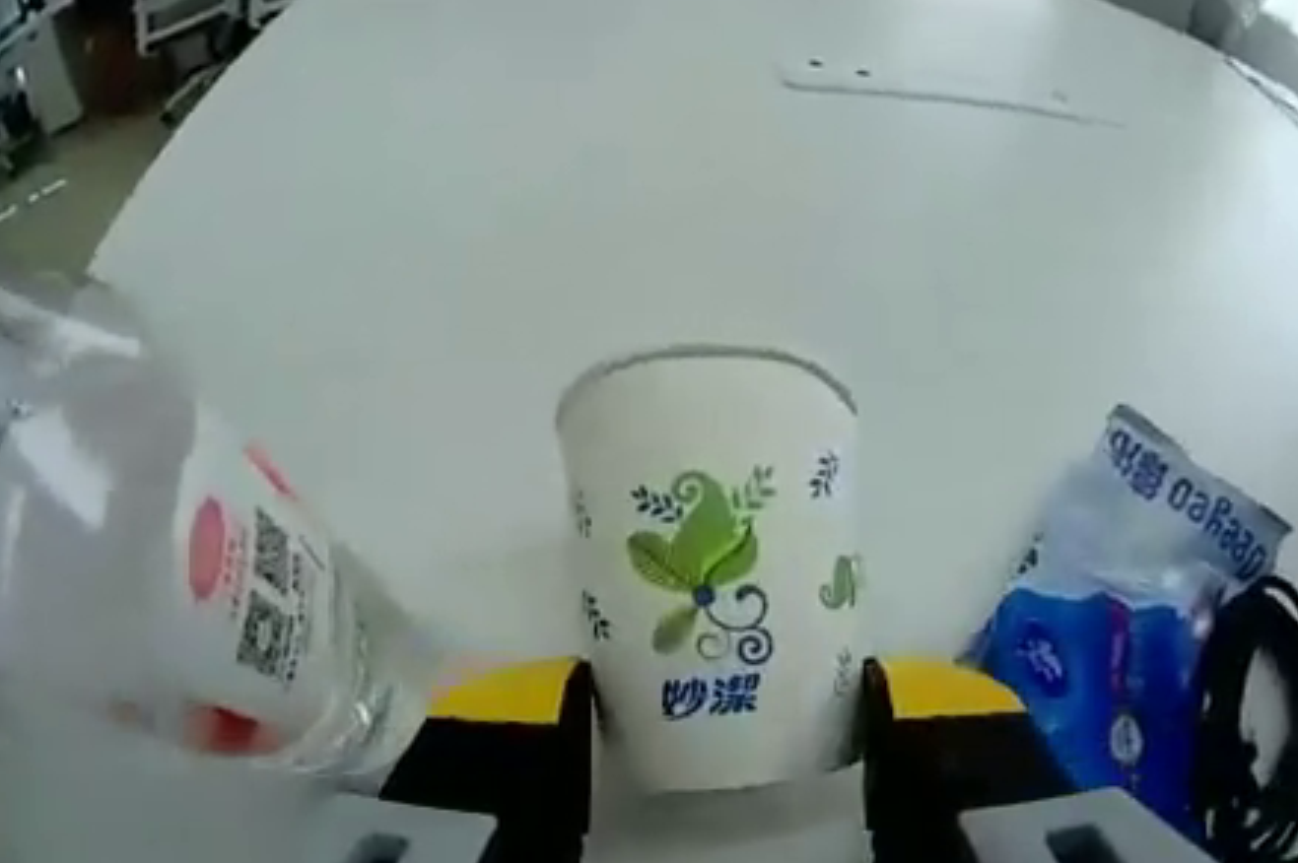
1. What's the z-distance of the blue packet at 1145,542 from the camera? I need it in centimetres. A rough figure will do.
18 cm
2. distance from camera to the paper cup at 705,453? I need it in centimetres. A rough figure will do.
11 cm
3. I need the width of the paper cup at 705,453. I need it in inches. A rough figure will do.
2 in
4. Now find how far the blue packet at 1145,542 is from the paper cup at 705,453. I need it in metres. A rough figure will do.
0.17 m
